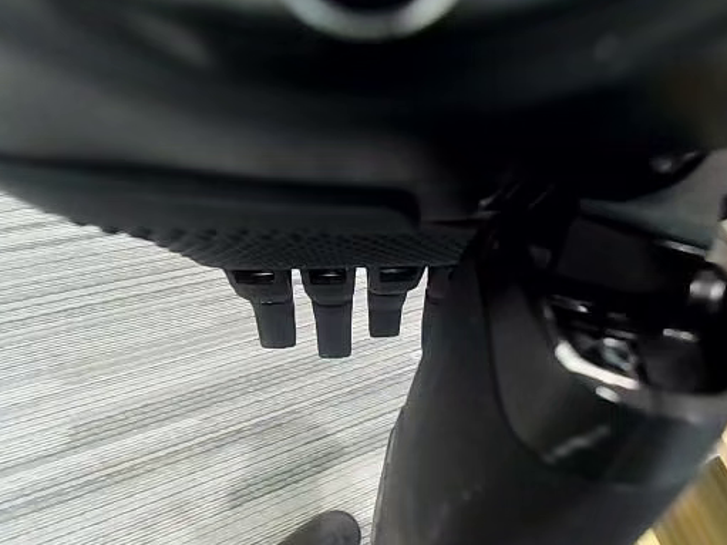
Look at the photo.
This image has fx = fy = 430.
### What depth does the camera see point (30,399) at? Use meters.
around 0.490 meters

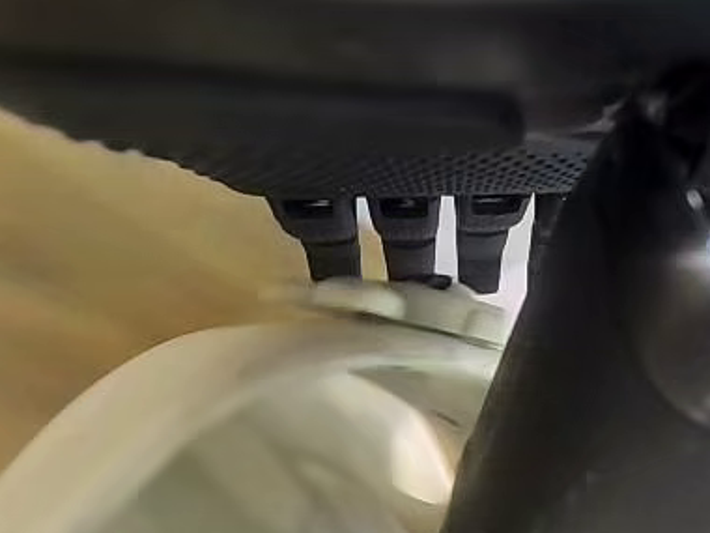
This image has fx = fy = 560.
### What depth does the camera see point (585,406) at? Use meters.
around 0.060 meters

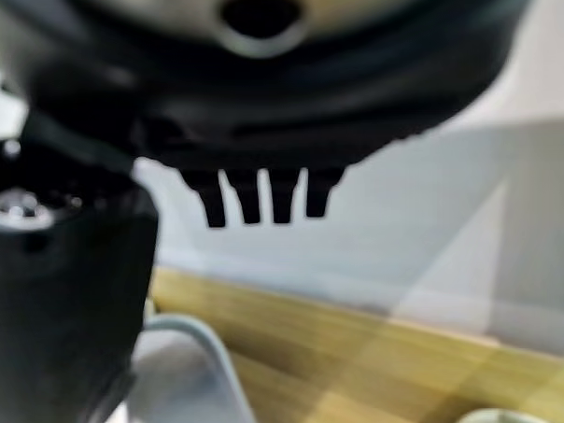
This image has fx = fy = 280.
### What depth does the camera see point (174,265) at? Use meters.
around 0.448 meters

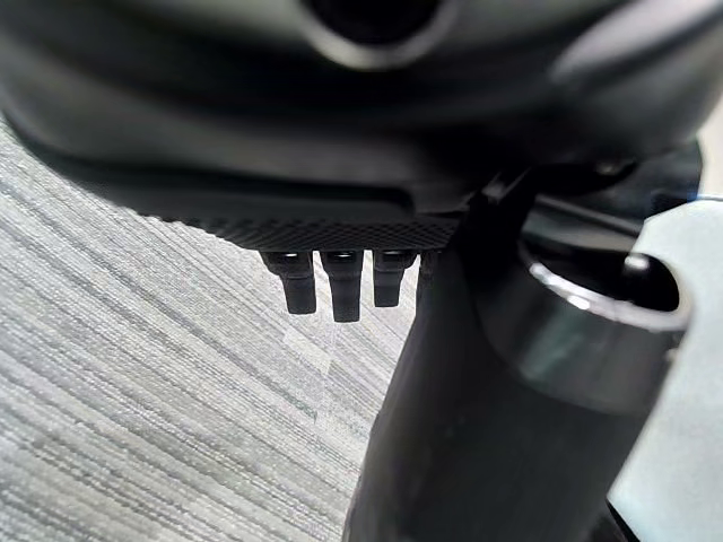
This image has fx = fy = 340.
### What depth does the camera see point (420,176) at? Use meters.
around 0.057 meters

